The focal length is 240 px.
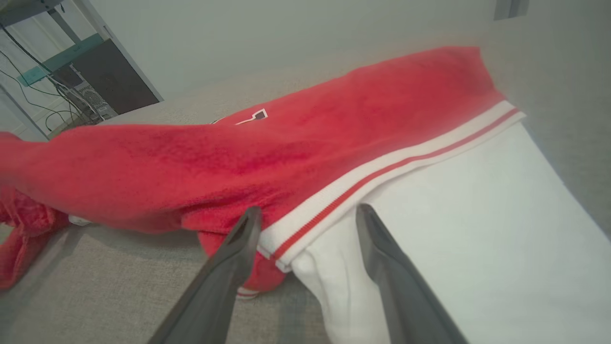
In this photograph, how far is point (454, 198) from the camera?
11.2 cm

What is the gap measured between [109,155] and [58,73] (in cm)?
152.6

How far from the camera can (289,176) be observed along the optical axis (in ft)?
0.36

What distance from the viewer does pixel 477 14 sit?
0.46m

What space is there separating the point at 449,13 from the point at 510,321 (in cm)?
60.8

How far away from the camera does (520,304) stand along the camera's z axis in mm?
85

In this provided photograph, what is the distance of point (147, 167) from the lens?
0.12 meters

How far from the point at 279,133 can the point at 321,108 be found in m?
0.04

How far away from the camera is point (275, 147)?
116mm

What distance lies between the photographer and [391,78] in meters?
0.14

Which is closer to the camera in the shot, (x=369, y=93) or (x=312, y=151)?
(x=312, y=151)

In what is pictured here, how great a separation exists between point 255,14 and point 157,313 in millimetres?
636

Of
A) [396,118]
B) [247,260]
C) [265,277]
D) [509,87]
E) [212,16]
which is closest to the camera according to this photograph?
[247,260]

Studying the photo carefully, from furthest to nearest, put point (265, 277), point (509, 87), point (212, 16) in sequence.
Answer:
point (212, 16), point (509, 87), point (265, 277)

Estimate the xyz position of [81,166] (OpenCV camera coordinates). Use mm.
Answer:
(-120, -14, 125)

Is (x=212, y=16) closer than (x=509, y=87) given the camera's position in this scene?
No

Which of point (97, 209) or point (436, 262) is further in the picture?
point (97, 209)

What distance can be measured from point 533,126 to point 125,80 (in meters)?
1.78

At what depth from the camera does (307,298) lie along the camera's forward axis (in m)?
0.11

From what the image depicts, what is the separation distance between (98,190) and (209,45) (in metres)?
0.65

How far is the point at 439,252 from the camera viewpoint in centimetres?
10.1

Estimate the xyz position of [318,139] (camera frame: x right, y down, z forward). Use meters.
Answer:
(0.007, -0.029, 0.127)

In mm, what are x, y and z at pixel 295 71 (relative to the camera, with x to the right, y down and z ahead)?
(-11, -155, 302)
